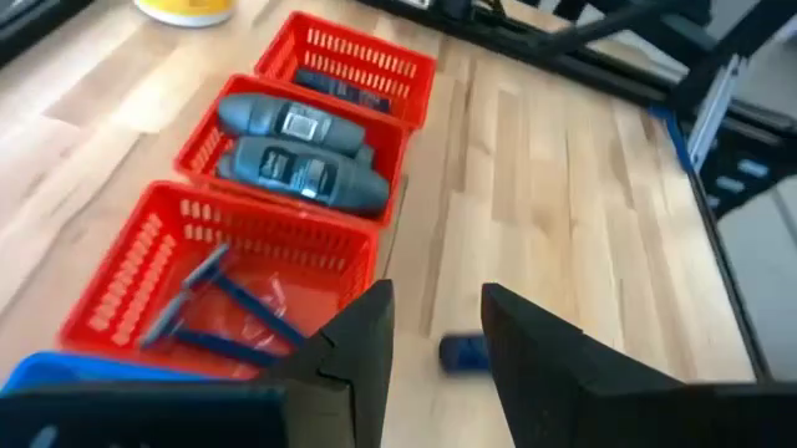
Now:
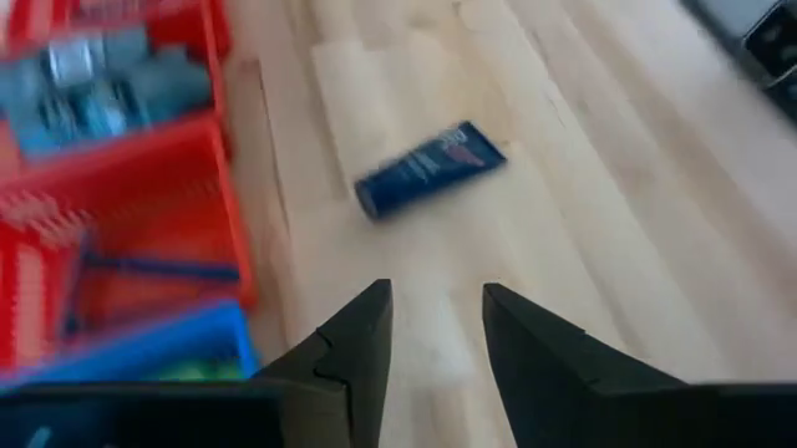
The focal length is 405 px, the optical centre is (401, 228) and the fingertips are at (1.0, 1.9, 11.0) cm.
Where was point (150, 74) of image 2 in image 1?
[349, 166]
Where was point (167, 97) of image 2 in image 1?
[354, 193]
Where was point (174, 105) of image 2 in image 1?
[356, 201]
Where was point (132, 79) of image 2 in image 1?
[338, 165]
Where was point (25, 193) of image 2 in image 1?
[206, 199]
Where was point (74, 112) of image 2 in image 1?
[285, 169]
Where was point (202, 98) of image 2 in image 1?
[376, 205]
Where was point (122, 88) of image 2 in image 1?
[329, 172]
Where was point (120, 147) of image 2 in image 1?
[301, 211]
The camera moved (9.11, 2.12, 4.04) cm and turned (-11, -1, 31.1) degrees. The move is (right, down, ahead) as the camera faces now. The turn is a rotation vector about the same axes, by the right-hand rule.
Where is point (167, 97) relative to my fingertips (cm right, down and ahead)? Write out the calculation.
Match in image 1: (354, 193)
Lens distortion: small
Without the rotation = (354, 193) rotated by (11, 1, -31.1) degrees = (327, 145)
Disparity in x = 327 - 167 = 160 px
Pixels from centre = 327 - 401 = -74 px
Depth = (focal length * move right - pixels from centre * move ahead) / disparity = (405 * 9.11 - (-74) * 4.04) / 160 = (3689.55 - (-298.96)) / 160 = 3988.51 / 160 = 24.9 cm
Right of the camera ~ -14.6 cm
Down from the camera ~ -8.1 cm
Offset = (right, down, depth) - fingertips = (-14.6, -8.1, 24.9) - (1.0, 1.9, 11.0) = (-15.6, -10.0, 13.9) cm
Between the fingers? no
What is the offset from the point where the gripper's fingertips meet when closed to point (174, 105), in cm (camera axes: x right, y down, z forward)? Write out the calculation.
Match in image 1: (356, 201)
Lens distortion: small
Without the rotation = (356, 201) rotated by (11, 1, -31.1) degrees = (333, 151)
Disparity in x = 333 - 174 = 159 px
Pixels from centre = 333 - 401 = -68 px
Depth = (focal length * move right - pixels from centre * move ahead) / disparity = (405 * 9.11 - (-68) * 4.04) / 159 = (3689.55 - (-274.72)) / 159 = 3964.27 / 159 = 24.9 cm
Right of the camera ~ -14.1 cm
Down from the camera ~ -7.7 cm
Offset = (right, down, depth) - fingertips = (-14.1, -7.7, 24.9) - (1.0, 1.9, 11.0) = (-15.1, -9.6, 13.9) cm
Between the fingers? no
